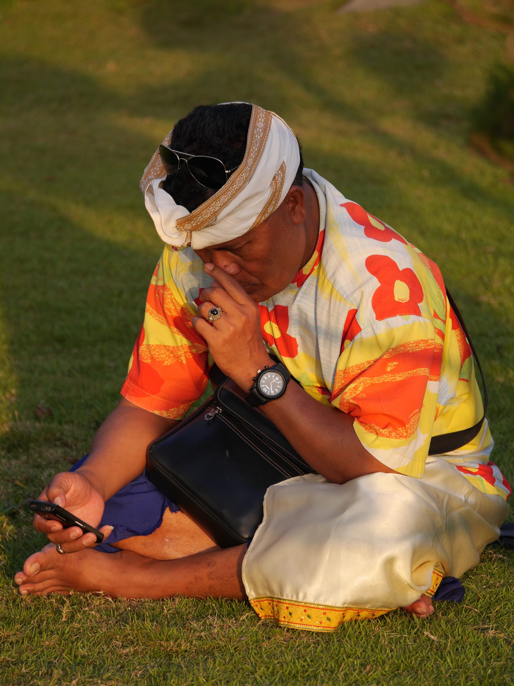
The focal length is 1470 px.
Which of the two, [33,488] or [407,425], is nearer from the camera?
[407,425]

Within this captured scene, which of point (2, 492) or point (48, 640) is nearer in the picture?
point (48, 640)

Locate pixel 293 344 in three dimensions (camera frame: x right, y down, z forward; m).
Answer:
(0.13, 0.01, 5.33)

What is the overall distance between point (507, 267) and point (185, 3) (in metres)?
29.0

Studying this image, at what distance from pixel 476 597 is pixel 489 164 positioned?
15584 millimetres

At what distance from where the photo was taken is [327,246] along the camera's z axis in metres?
5.00

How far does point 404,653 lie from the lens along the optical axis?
453 centimetres

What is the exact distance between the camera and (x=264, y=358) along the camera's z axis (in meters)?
4.87

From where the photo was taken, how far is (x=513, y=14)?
9595mm

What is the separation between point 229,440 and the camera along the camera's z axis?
542 centimetres

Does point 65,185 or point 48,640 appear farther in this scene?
point 65,185

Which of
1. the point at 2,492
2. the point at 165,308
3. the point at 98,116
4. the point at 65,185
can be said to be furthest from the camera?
the point at 98,116

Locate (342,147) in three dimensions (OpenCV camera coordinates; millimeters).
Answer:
(1263, -2900, 21805)

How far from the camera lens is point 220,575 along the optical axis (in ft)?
16.7

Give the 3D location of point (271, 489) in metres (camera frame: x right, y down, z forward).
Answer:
(0.05, 0.51, 5.12)

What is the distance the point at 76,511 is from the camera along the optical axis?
16.6 ft

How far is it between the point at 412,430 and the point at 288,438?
1.50 feet

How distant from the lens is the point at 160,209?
4.66m

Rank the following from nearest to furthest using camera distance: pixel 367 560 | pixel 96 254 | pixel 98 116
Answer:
pixel 367 560
pixel 96 254
pixel 98 116

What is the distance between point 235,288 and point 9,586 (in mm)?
1493

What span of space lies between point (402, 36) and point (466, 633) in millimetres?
29869

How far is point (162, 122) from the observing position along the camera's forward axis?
982 inches

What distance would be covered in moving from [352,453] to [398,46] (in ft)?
94.5
